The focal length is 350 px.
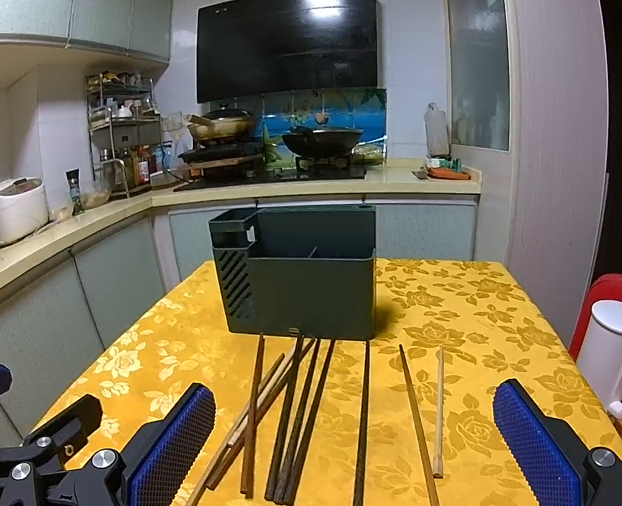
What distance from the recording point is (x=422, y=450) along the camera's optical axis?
10.09 inches

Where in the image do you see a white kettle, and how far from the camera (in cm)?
[619,354], 40.4 cm

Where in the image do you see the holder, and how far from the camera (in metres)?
(301,272), 0.424 metres

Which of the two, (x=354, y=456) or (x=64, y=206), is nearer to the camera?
(x=354, y=456)

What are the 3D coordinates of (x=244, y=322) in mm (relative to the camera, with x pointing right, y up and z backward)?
(-94, -95, -473)

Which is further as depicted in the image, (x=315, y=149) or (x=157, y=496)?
(x=315, y=149)

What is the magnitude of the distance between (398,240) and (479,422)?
0.901 m

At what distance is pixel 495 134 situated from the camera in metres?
0.896

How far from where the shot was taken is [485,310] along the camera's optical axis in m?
0.477

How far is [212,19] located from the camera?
53.17 inches

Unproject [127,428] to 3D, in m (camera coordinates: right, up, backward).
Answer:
(-0.206, -0.180, -0.303)

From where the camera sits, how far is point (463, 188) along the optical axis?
1.040 metres

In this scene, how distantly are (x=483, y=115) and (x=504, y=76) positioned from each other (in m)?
0.251

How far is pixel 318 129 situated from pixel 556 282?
100.1 centimetres

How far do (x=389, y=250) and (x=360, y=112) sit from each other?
760 mm

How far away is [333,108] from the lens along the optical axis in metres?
1.553

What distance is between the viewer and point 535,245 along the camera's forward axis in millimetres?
803

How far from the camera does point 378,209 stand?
1.119 m
